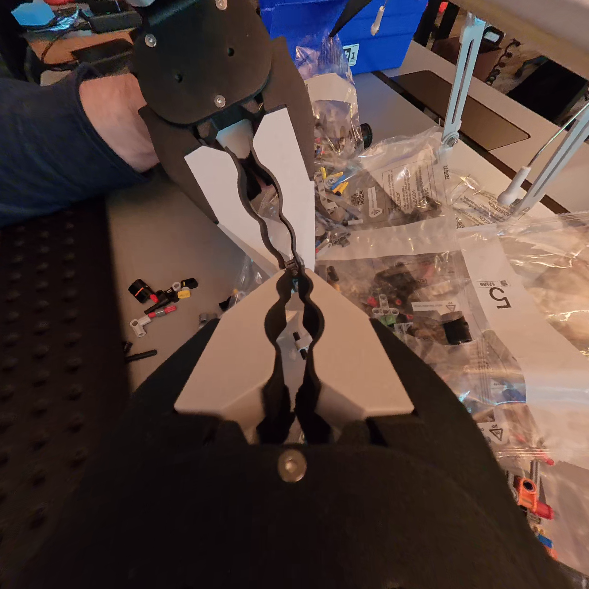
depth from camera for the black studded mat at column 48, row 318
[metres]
The black studded mat at column 48, row 318 appears at a camera distance of 0.206 metres.
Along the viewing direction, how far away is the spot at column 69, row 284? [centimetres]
The z-distance from the camera to the spot at column 69, row 284 is 22.1 centimetres.
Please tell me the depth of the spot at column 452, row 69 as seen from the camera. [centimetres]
The distance between the lens and the spot at column 452, row 69 is 49.7 centimetres.
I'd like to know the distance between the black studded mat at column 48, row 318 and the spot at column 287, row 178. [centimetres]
A straight line from the black studded mat at column 48, row 318 to the spot at column 287, row 178 would be 22.8 centimetres long.
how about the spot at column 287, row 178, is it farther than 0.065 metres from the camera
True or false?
true
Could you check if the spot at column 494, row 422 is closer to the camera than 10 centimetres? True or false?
false
